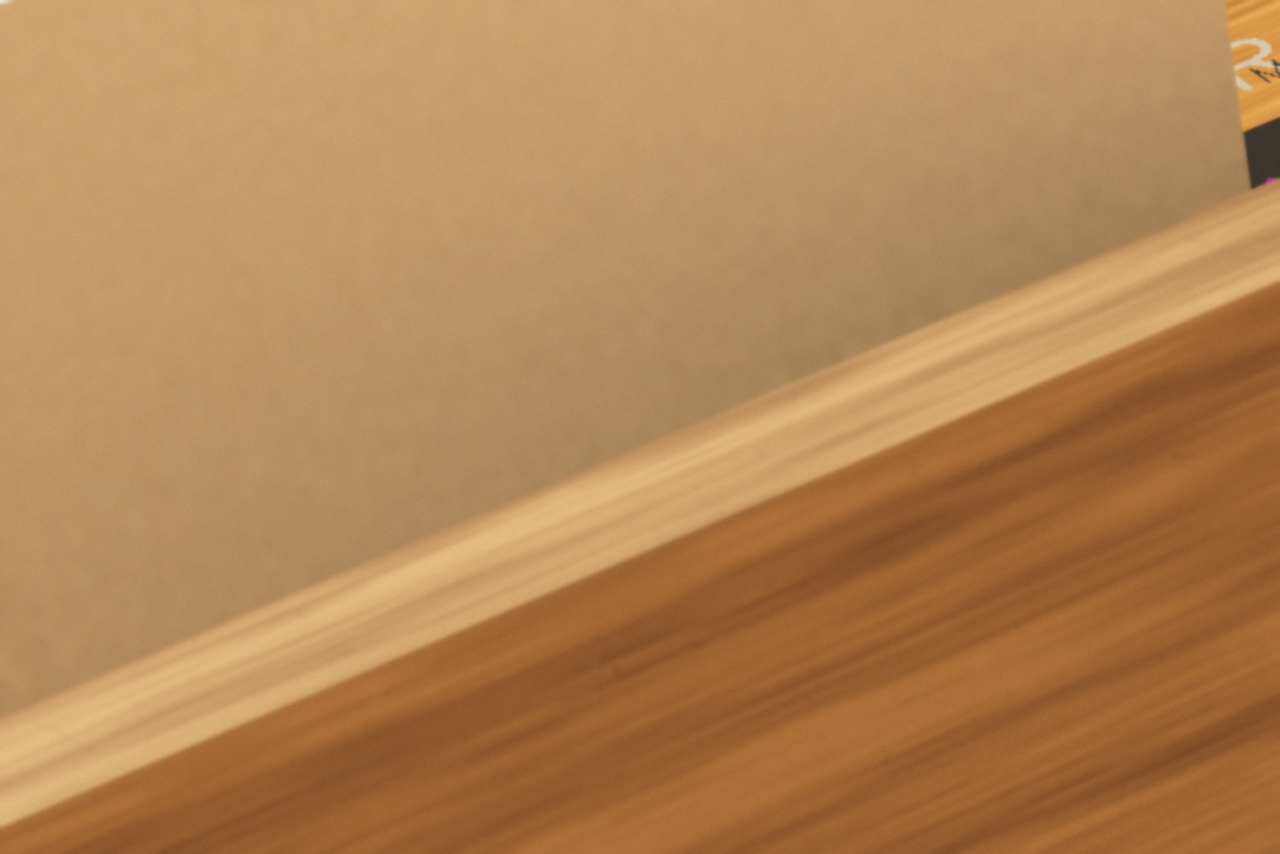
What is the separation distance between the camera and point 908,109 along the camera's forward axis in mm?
591

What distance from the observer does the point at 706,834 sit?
1.768 ft

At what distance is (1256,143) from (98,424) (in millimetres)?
286

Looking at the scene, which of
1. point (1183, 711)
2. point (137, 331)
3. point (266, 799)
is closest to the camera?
point (266, 799)

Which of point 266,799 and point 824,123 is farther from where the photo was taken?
point 824,123

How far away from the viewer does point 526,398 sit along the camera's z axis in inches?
24.08

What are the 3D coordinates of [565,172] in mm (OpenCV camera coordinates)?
(-10, -33, 593)

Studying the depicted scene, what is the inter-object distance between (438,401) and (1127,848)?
0.113m

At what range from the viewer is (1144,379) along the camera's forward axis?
537mm

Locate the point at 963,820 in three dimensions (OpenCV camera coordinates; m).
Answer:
(0.039, 0.048, 0.555)

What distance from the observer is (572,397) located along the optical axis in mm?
612

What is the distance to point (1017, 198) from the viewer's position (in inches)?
23.57

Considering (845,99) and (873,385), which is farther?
(845,99)

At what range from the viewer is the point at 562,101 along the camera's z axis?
58.8cm

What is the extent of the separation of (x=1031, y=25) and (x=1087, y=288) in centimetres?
5.3

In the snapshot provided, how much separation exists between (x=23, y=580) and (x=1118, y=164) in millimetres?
160

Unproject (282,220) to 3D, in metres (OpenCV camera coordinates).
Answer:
(-0.047, -0.027, 0.595)

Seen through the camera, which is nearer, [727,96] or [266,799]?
[266,799]

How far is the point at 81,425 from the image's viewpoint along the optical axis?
0.610 meters

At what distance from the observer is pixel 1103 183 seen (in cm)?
59.8

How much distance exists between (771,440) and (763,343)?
3.09 inches

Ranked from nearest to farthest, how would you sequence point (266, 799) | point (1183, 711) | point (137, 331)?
1. point (266, 799)
2. point (1183, 711)
3. point (137, 331)

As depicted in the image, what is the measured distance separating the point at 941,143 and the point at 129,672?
14.0cm
